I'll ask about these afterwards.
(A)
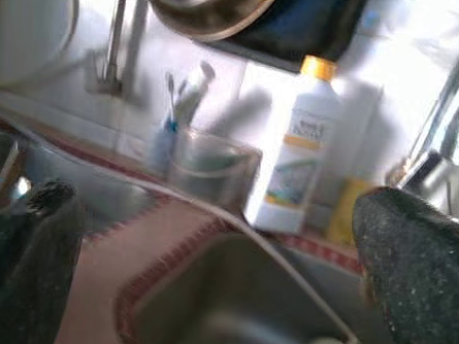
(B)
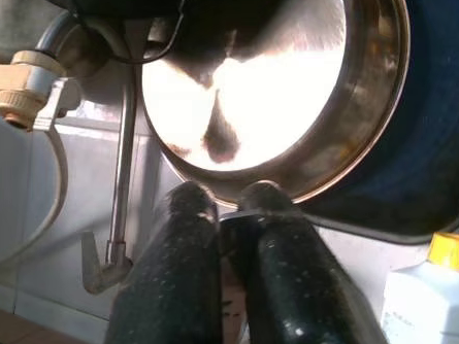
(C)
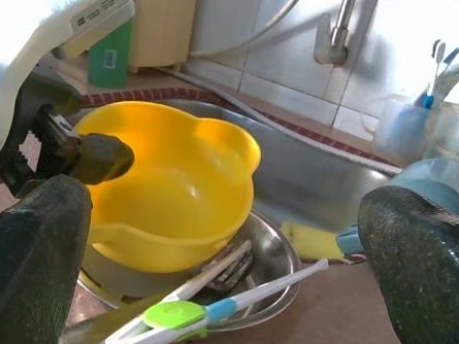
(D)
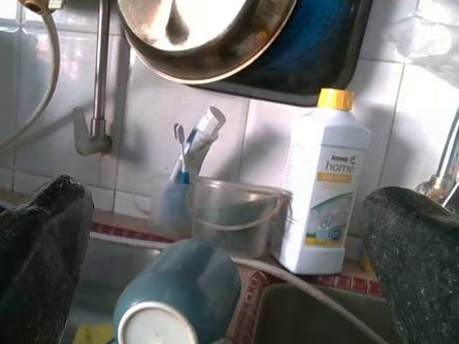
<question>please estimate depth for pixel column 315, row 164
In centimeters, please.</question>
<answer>49.0</answer>
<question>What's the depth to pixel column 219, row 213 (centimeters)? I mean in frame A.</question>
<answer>55.1</answer>
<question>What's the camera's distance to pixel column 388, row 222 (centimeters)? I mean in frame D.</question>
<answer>9.5</answer>
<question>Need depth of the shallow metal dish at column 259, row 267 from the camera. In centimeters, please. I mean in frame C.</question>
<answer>26.9</answer>
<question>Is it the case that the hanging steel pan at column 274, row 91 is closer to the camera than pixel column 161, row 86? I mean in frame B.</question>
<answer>Yes</answer>
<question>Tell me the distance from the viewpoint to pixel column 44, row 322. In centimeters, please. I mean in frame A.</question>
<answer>7.1</answer>
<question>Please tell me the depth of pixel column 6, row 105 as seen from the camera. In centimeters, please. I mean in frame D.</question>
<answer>65.1</answer>
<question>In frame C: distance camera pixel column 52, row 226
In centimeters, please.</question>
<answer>7.1</answer>
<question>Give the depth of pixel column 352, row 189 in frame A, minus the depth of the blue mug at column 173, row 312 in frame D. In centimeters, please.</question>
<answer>30.9</answer>
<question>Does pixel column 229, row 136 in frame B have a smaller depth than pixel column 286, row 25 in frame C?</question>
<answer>Yes</answer>
